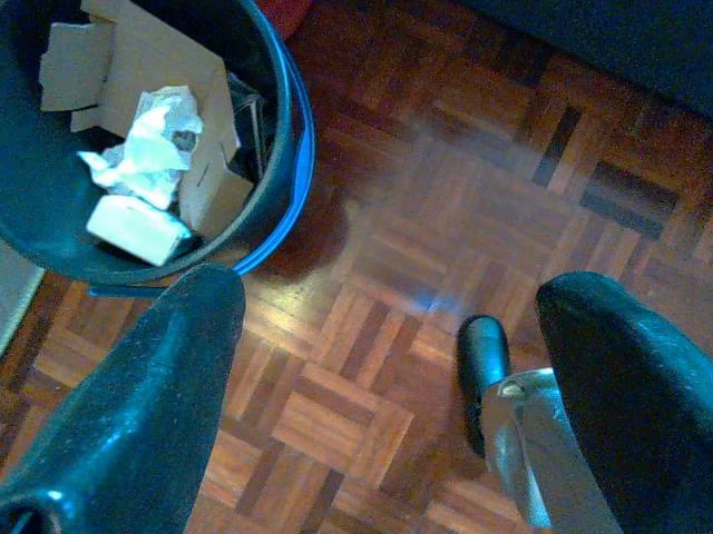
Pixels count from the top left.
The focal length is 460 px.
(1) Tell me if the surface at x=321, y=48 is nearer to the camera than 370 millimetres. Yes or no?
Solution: no
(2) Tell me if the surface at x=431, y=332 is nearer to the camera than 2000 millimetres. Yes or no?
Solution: yes
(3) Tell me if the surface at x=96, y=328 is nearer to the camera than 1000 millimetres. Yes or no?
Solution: yes
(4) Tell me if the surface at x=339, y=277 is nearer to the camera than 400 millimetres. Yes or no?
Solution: no
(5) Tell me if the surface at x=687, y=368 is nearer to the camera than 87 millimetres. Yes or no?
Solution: yes
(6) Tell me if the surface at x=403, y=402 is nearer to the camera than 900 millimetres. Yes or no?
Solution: yes
